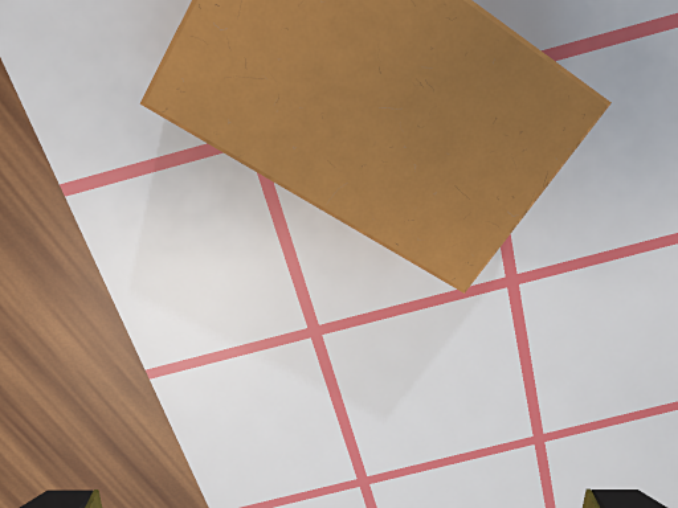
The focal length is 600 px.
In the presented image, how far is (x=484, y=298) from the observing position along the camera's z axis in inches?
6.21

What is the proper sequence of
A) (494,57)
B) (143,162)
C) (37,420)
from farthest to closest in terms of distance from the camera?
1. (37,420)
2. (143,162)
3. (494,57)

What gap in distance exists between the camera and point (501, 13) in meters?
0.131

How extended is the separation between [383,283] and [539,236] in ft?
0.136

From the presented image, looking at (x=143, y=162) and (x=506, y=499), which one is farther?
(x=506, y=499)

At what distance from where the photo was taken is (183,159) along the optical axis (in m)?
0.140

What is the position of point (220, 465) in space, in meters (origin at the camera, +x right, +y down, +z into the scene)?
(-0.035, 0.062, 0.174)

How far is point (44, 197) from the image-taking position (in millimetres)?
143

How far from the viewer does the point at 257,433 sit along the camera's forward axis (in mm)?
171

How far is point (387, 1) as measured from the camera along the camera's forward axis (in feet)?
0.339

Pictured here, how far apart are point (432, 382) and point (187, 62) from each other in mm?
107

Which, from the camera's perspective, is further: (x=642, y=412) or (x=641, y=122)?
(x=642, y=412)

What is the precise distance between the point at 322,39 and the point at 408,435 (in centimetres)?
11.6

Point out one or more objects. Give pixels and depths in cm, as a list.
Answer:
- block (382, 115): 11.1 cm

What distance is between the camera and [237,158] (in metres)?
0.113

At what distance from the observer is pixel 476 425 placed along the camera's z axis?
0.569ft

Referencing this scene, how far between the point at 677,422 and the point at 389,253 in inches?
4.07

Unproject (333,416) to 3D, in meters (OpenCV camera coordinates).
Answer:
(-0.002, 0.046, 0.170)
